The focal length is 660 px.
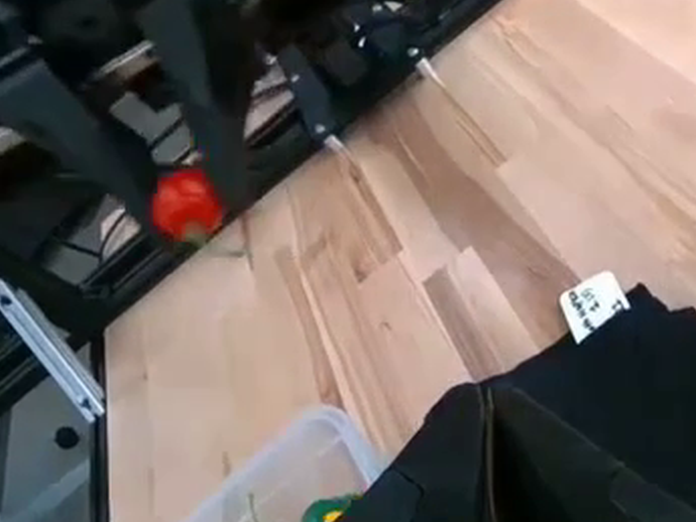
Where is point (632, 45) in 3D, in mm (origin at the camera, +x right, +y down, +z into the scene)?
(208, -157, 462)

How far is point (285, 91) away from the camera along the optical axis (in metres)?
0.704

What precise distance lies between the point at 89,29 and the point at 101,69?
14mm

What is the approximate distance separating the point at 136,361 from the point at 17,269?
0.137 m

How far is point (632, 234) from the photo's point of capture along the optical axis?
1.238ft

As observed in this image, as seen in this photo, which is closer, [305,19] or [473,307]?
[305,19]

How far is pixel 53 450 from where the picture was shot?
221.3 cm

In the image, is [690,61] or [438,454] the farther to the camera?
[690,61]

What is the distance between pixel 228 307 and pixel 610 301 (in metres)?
0.344

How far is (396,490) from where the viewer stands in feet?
0.221

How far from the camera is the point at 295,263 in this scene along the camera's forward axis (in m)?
0.566

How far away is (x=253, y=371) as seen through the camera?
0.523m

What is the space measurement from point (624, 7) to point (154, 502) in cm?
52.4

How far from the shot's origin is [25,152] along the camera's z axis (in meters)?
0.279

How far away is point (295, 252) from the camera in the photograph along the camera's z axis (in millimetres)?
573

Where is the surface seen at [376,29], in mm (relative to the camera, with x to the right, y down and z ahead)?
(29, -213, 617)

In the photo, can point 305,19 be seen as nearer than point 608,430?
Yes

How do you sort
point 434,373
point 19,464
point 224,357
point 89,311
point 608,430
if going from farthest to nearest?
point 19,464 > point 89,311 > point 224,357 > point 434,373 > point 608,430

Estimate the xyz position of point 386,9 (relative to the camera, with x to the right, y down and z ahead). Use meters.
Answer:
(0.040, -0.244, 0.648)

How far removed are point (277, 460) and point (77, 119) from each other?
191 mm

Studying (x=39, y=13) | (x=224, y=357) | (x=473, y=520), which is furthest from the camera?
(x=224, y=357)

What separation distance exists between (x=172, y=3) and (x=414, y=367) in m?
0.262

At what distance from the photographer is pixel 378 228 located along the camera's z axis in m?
0.524
